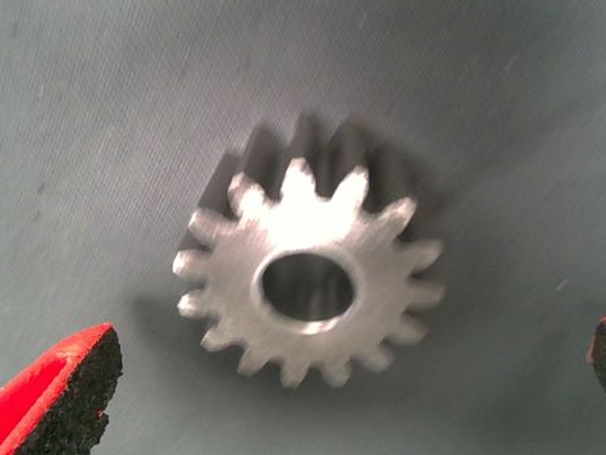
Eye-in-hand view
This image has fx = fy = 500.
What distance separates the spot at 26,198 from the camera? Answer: Around 10.1 cm.
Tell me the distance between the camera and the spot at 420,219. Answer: It's roughly 9.8 cm from the lens.
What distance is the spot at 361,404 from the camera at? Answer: Depth: 12.5 cm.
